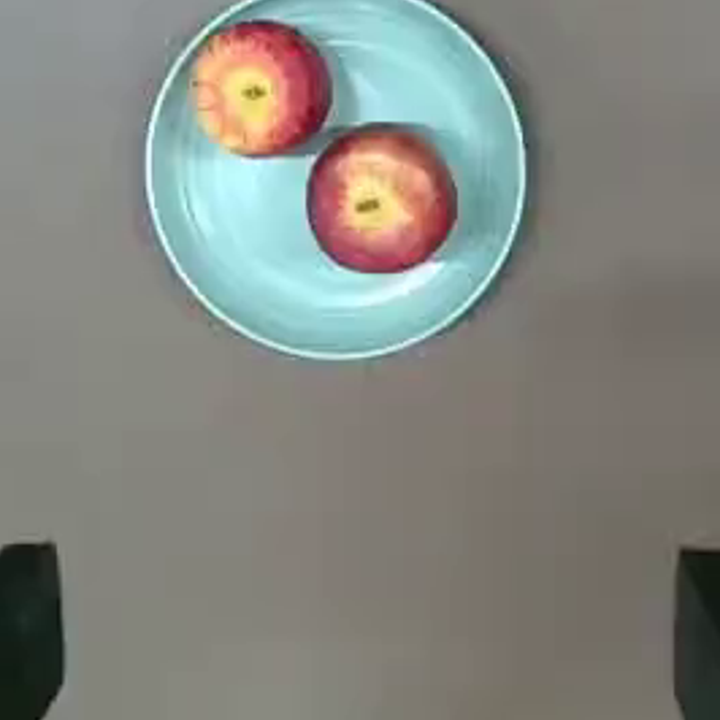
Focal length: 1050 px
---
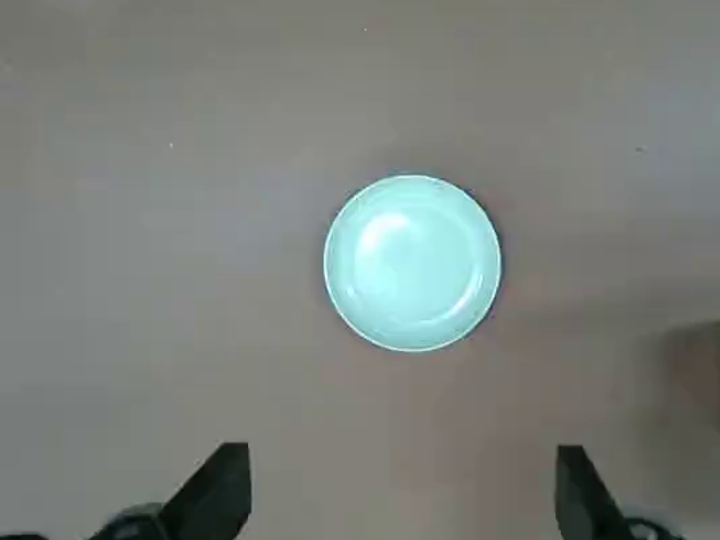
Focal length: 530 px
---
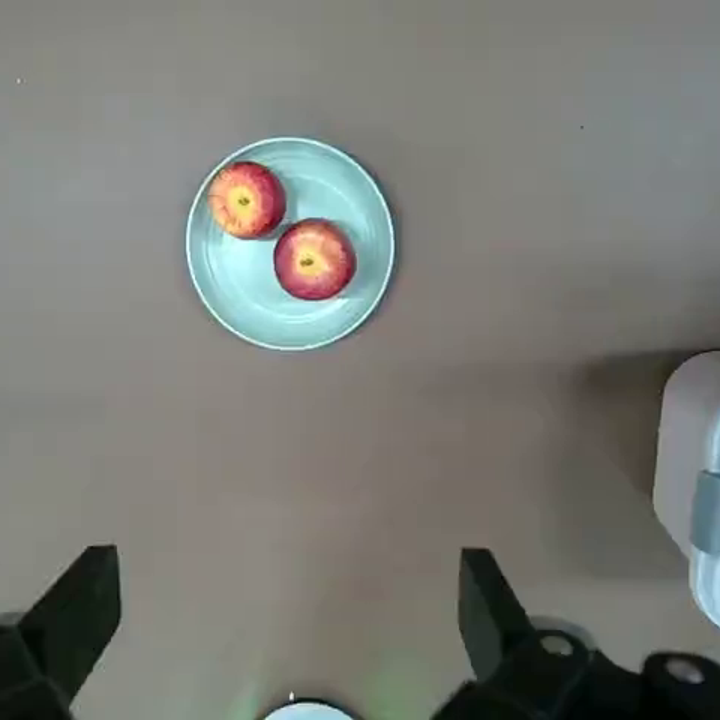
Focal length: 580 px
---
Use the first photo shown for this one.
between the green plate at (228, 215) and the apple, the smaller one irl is the apple.
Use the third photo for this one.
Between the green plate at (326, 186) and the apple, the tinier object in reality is the apple.
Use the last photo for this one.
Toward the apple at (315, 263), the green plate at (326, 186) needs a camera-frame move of 1 cm to the left, 8 cm down and 4 cm back.
